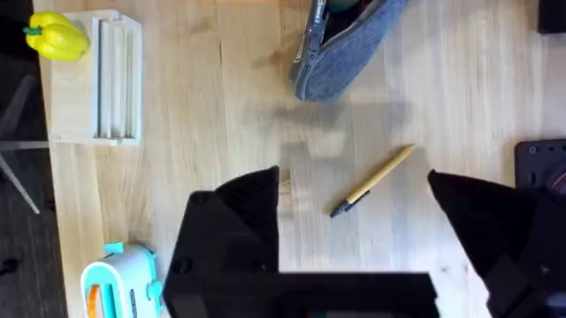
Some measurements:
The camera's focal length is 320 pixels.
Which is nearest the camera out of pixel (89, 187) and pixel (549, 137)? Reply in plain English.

Pixel (549, 137).

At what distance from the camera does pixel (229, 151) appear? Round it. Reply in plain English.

0.48 m, roughly.

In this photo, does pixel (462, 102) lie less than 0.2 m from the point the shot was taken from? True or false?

False

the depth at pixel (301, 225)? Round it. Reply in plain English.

Somewhere near 0.47 m.

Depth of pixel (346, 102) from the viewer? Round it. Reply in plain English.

It's roughly 0.44 m from the lens.

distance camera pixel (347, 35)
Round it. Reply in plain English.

The depth is 0.37 m.

